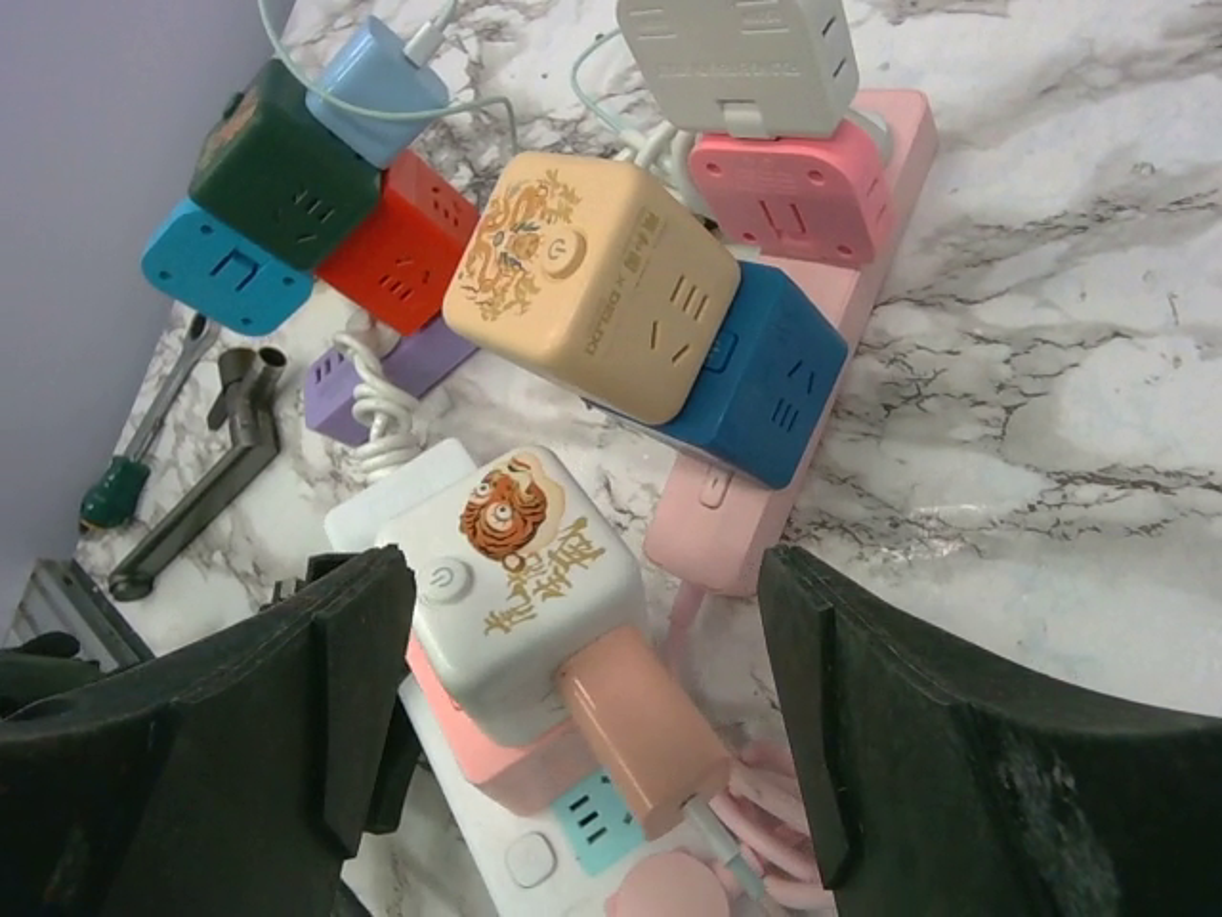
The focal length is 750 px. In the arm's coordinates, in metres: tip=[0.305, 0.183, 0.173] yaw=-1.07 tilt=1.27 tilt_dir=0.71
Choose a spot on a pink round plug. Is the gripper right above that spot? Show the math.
Pink round plug: at (673, 883)
Spot straight below the gripper: (841, 631)
Offset right in the image ≈ -0.048 m
Offset up in the image ≈ -0.080 m
Image right, in the arm's axes = (cos(yaw), sin(yaw)) = (cos(-1.07), sin(-1.07)) = (0.480, -0.877)
Image up, in the arm's axes = (-sin(yaw), cos(yaw)) = (0.877, 0.480)
Move = offset right × image right + offset up × image up = -0.048 × (0.480, -0.877) + (-0.080) × (0.877, 0.480) = (-0.093, 0.004) m
New position = tip + move = (0.305, 0.183) + (-0.093, 0.004) = (0.212, 0.187) m
Length of the move = √((-0.093)² + 0.004²) = 0.093 m
Lined up (within 0.02 m)? 0.093 ≥ 0.02, so no
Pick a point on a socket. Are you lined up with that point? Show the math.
Socket: at (201, 262)
Spot straight below the gripper: (841, 631)
Offset right in the image ≈ -0.229 m
Offset up in the image ≈ 0.166 m
Image right, in the arm's axes = (cos(yaw), sin(yaw)) = (cos(-1.07), sin(-1.07)) = (0.480, -0.877)
Image up, in the arm's axes = (-sin(yaw), cos(yaw)) = (0.877, 0.480)
Move = offset right × image right + offset up × image up = -0.229 × (0.480, -0.877) + 0.166 × (0.877, 0.480) = (0.036, 0.281) m
New position = tip + move = (0.305, 0.183) + (0.036, 0.281) = (0.341, 0.464) m
Length of the move = √(0.036² + 0.281²) = 0.283 m
Lined up (within 0.02 m)? 0.283 ≥ 0.02, so no
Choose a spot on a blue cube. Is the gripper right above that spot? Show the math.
Blue cube: at (371, 75)
Spot straight below the gripper: (841, 631)
Offset right in the image ≈ -0.118 m
Offset up in the image ≈ 0.211 m
Image right, in the arm's axes = (cos(yaw), sin(yaw)) = (cos(-1.07), sin(-1.07)) = (0.480, -0.877)
Image up, in the arm's axes = (-sin(yaw), cos(yaw)) = (0.877, 0.480)
Move = offset right × image right + offset up × image up = -0.118 × (0.480, -0.877) + 0.211 × (0.877, 0.480) = (0.128, 0.205) m
New position = tip + move = (0.305, 0.183) + (0.128, 0.205) = (0.433, 0.388) m
Length of the move = √(0.128² + 0.205²) = 0.242 m
Lined up (within 0.02 m)? 0.242 ≥ 0.02, so no
